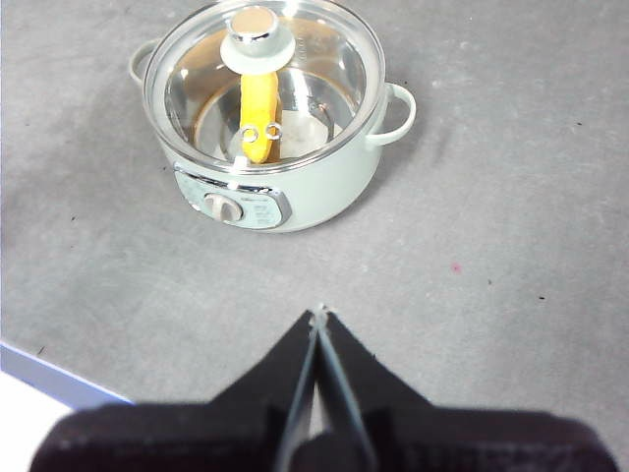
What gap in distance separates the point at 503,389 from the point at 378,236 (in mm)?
198

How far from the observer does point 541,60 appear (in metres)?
0.601

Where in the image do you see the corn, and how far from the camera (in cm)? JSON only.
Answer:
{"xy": [259, 114], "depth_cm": 47.2}

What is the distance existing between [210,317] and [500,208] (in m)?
0.346

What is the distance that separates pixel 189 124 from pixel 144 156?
0.127 meters

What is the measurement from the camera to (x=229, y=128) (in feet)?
1.753

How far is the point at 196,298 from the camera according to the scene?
1.591 ft

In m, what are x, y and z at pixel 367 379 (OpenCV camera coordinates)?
(0.009, 0.029, 0.089)

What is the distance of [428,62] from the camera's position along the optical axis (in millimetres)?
611

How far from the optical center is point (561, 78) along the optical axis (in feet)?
1.918

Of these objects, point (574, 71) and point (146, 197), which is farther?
point (574, 71)

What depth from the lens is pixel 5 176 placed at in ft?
1.864

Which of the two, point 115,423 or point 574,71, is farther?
point 574,71

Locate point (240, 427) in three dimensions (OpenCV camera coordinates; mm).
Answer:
(-10, 23, 54)

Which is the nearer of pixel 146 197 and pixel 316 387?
pixel 316 387

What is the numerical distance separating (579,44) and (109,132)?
25.46 inches

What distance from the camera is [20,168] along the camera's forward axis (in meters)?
0.572

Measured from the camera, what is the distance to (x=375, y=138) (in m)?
0.418
